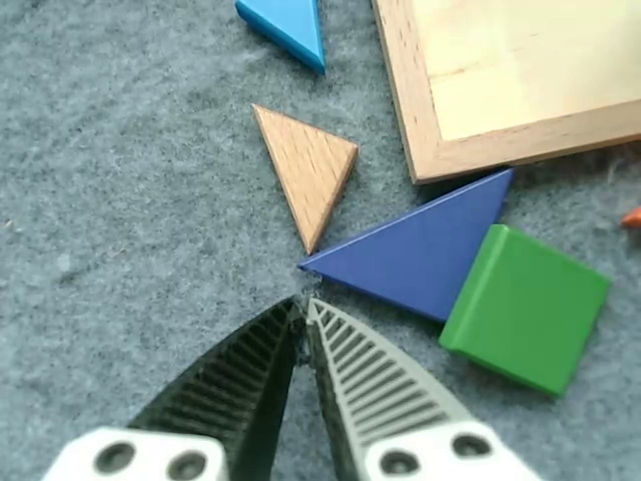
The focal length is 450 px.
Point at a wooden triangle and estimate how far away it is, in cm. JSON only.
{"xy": [307, 169], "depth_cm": 13.2}
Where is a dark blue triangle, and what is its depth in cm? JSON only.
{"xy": [421, 251], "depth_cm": 12.6}
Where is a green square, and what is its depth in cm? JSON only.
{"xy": [523, 307], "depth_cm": 11.8}
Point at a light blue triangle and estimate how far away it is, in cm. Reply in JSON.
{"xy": [285, 25], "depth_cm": 13.6}
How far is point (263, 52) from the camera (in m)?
0.144
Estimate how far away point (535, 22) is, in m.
0.134
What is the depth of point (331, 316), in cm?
12.1
